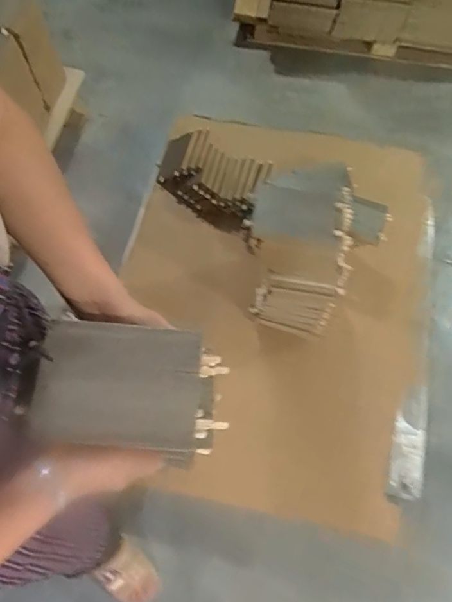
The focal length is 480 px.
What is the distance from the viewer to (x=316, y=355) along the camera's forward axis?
1.279 m

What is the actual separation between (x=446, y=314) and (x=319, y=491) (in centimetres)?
70.1

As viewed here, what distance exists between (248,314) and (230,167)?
48.0cm

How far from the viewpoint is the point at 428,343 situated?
1.413 meters

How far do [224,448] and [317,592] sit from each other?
38.6 centimetres

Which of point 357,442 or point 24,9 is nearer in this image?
point 357,442

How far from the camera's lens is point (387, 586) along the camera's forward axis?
1095mm

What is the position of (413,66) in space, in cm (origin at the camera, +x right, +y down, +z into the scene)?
(71.5, -89.3, 182.9)

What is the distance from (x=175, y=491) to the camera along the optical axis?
1.187 metres

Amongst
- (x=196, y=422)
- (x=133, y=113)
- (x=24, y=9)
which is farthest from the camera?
(x=133, y=113)

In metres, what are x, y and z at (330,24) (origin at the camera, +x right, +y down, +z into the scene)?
(0.366, -0.971, 1.687)

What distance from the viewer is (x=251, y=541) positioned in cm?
115.7

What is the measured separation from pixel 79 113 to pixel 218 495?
143.1 cm

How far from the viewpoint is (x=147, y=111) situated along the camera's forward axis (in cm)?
184.1

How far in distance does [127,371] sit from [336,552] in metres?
0.919

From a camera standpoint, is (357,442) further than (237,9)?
No

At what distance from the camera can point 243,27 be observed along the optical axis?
1.959 metres

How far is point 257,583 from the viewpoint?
1.131 meters

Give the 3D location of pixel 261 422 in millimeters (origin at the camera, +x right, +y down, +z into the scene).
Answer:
(92, 315, 1243)

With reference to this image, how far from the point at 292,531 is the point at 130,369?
88.1 cm

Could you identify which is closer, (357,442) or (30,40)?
(357,442)

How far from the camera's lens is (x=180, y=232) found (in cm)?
147.5

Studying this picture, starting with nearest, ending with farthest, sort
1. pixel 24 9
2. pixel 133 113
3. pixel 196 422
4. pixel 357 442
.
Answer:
pixel 196 422
pixel 357 442
pixel 24 9
pixel 133 113
